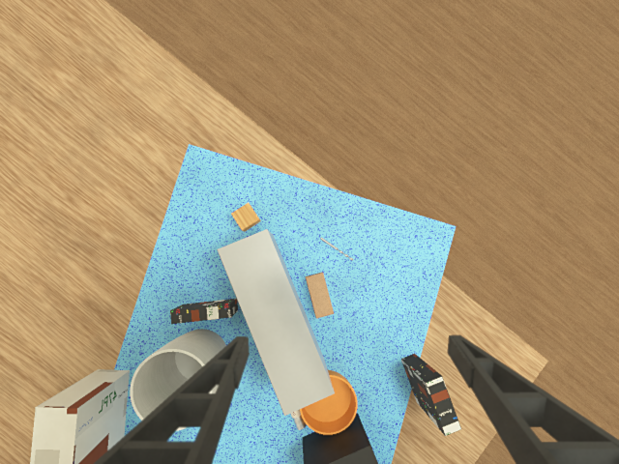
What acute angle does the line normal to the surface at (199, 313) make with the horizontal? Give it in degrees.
90°

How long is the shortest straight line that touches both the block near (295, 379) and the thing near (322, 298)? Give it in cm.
1.1 cm

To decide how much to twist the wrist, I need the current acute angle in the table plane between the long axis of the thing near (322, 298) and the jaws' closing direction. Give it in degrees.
76°

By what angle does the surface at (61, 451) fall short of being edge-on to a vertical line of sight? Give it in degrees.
90°

